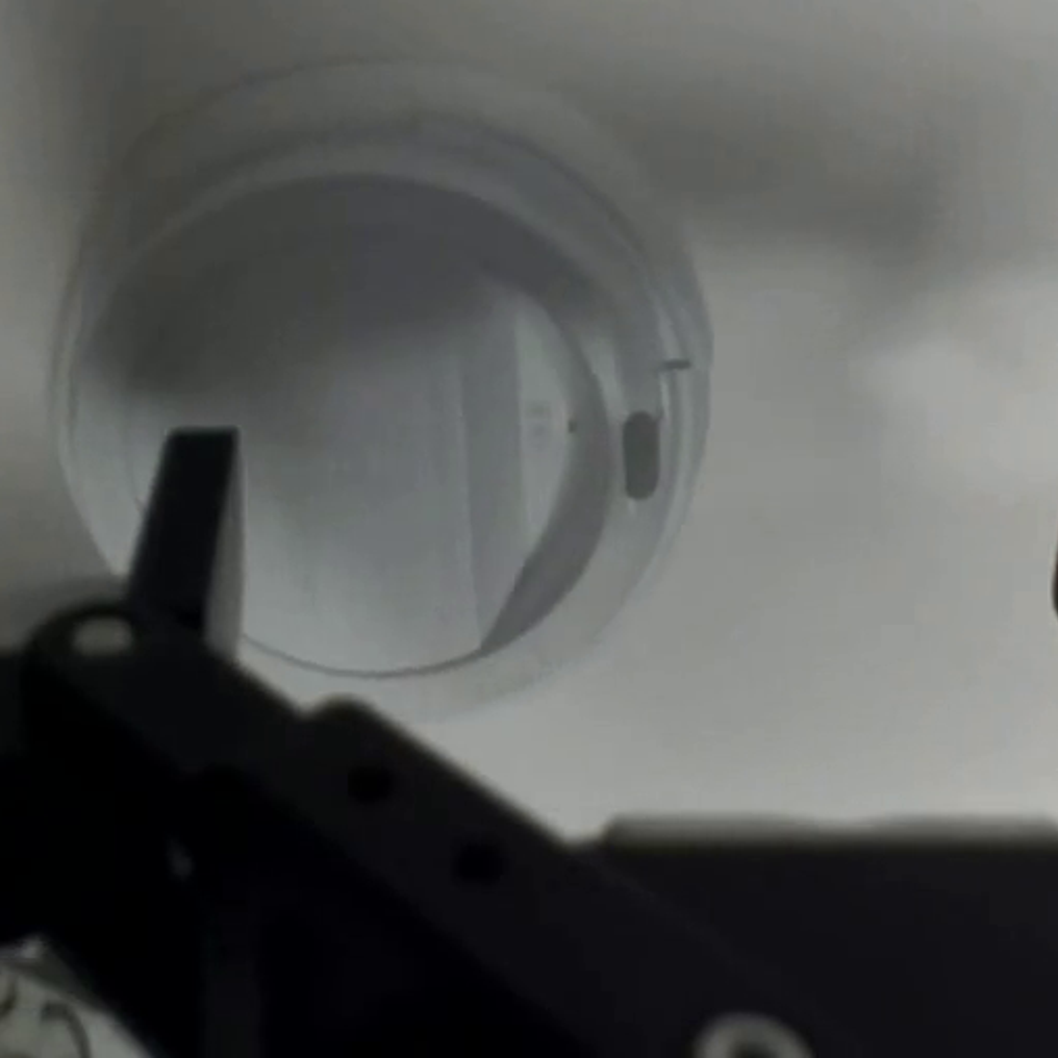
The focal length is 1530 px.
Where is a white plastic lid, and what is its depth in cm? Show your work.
Position in the image: (380, 284)
Opposite edges: (63, 332), (703, 433)
Size in the image = √((703 - 63)² + (433 - 332)²) = 648 px
Actual size ≈ 8.2 cm
Depth = focal length × actual size / size in the image = 1530 × 8.2 / 648 = 19.4 cm
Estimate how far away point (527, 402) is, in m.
0.186
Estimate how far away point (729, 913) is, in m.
0.089
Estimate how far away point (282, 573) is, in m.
0.199
